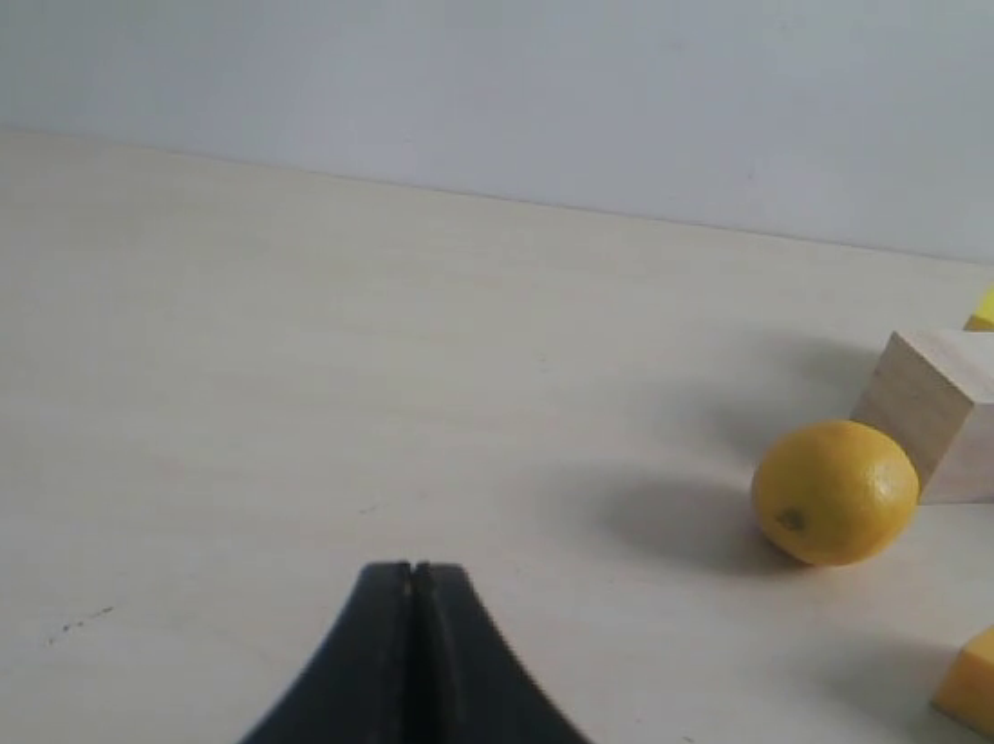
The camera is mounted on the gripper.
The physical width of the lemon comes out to 0.06 metres.
